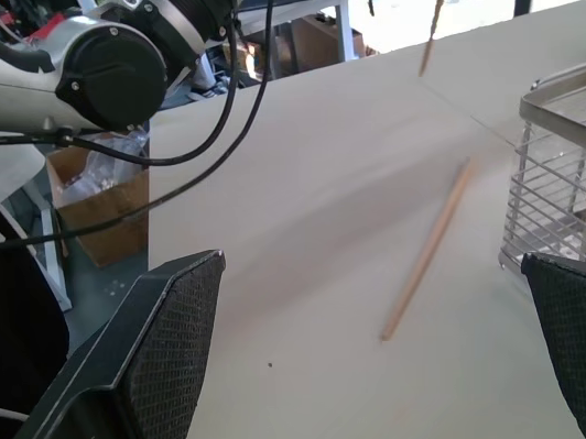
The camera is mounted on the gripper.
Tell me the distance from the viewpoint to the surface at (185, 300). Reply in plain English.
79 millimeters.
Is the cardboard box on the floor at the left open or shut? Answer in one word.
Open
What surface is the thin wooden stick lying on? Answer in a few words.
A white tabletop
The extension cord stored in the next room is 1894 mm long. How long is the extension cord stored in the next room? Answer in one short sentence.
The extension cord is 1894 mm long.
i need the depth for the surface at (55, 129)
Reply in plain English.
Approximately 274 millimeters.
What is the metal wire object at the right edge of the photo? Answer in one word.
Basket
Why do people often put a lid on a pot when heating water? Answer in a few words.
To make it boil faster
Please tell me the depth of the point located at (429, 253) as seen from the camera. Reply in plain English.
Close to 350 millimeters.
